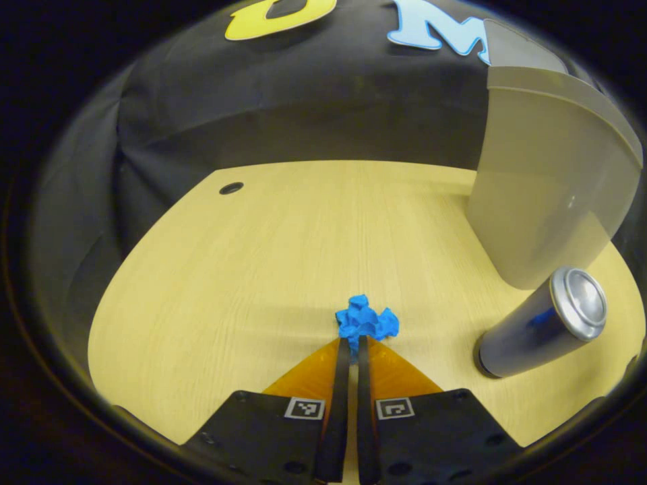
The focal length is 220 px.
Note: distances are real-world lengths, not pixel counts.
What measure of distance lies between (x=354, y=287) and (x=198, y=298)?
189 mm

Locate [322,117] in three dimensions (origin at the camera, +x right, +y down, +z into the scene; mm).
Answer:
(-14, -334, 426)

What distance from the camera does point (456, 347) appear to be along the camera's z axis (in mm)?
153

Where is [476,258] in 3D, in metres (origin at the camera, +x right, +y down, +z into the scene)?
(0.207, 0.025, 0.238)

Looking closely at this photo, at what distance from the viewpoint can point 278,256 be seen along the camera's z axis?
26.8cm

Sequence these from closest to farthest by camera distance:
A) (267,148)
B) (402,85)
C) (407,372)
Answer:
(407,372), (402,85), (267,148)

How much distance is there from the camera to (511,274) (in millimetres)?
190

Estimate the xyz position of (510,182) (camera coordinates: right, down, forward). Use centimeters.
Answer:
(22.6, -8.8, 17.8)

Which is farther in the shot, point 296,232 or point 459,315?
point 296,232

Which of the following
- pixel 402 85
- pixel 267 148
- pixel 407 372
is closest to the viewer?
pixel 407 372

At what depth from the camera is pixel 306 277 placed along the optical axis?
24.0 cm

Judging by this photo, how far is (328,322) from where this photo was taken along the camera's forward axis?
0.19 metres

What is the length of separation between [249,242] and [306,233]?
0.277 ft

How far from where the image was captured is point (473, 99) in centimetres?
30.6

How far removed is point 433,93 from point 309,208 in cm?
42.5

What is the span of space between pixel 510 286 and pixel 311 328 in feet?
0.84

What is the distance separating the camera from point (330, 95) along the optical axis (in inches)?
15.07

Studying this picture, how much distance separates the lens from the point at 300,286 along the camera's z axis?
0.23 metres

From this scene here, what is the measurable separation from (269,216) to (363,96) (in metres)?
0.37

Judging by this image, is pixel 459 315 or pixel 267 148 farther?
pixel 267 148

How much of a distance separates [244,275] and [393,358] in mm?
200

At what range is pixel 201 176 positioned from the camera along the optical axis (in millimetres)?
567

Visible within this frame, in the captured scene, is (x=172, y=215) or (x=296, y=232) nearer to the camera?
(x=296, y=232)
